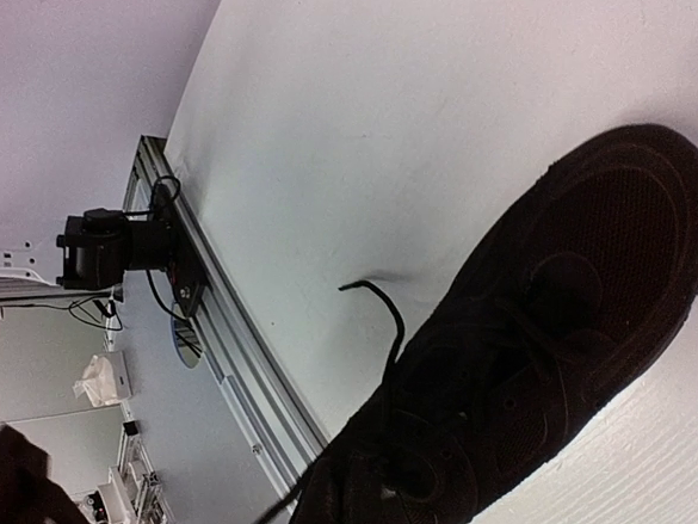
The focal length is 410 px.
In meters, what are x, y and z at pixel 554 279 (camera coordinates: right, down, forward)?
(0.073, 0.006, 0.135)

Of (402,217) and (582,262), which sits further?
(402,217)

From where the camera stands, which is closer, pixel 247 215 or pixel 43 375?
pixel 247 215

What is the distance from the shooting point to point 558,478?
191mm

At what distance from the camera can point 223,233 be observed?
1.421ft

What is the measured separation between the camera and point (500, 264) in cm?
15.9

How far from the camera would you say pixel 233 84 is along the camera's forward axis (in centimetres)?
41.7

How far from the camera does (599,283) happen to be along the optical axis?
12.4 cm

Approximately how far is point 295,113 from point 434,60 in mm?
143

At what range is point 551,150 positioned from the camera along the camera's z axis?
196mm

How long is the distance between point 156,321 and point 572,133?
0.58 m

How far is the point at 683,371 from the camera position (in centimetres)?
14.8

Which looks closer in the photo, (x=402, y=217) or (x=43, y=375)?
(x=402, y=217)

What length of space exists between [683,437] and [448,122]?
0.22 m

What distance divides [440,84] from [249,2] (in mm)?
297

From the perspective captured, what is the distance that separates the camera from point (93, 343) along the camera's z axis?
4.730ft

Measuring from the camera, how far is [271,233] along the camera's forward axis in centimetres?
37.0

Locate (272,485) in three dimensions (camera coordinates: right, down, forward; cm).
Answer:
(-7.7, 22.7, 37.2)

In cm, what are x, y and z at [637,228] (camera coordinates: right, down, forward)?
(9.9, -1.2, 11.7)

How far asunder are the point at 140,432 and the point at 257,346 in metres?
0.51

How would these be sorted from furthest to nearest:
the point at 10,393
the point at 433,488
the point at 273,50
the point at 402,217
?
the point at 10,393
the point at 273,50
the point at 402,217
the point at 433,488

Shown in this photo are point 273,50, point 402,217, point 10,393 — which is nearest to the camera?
point 402,217

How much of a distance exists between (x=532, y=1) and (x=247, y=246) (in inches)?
12.75
